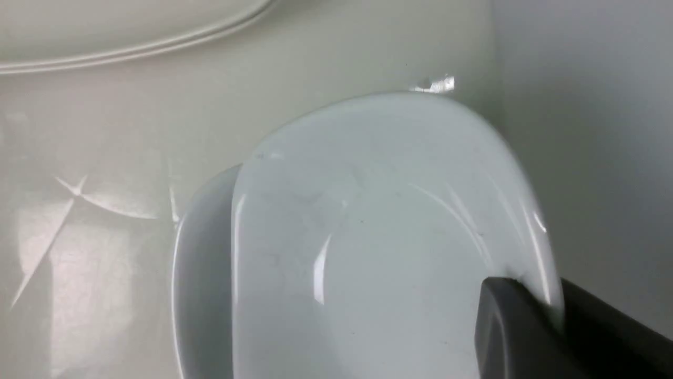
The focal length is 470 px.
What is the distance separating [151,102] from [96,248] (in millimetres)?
82

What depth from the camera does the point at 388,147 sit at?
0.127 m

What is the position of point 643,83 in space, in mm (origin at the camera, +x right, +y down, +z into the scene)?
(157, -58, 245)

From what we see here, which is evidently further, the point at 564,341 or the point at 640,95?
the point at 640,95

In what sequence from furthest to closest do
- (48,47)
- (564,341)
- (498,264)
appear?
(48,47), (498,264), (564,341)

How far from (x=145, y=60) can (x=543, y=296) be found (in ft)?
0.732

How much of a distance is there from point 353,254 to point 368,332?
0.083 ft

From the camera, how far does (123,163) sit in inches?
9.83

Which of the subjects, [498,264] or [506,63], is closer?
[498,264]

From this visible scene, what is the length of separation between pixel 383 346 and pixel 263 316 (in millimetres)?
41

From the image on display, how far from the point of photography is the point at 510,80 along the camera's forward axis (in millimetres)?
244

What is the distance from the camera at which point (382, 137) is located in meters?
0.127

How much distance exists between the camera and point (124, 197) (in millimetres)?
250

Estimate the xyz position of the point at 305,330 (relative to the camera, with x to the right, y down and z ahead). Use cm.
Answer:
(-1.1, 4.4, 15.5)

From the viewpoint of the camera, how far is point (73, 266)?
25.2cm

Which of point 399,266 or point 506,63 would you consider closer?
point 399,266

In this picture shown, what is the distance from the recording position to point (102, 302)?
0.253 meters

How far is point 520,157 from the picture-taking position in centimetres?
24.5

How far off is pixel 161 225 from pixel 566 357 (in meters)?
0.213

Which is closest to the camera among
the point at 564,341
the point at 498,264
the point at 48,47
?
the point at 564,341

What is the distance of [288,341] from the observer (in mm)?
156

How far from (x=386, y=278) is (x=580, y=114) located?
165mm

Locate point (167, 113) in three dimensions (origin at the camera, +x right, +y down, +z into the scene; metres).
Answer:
(-0.089, -0.043, 0.249)
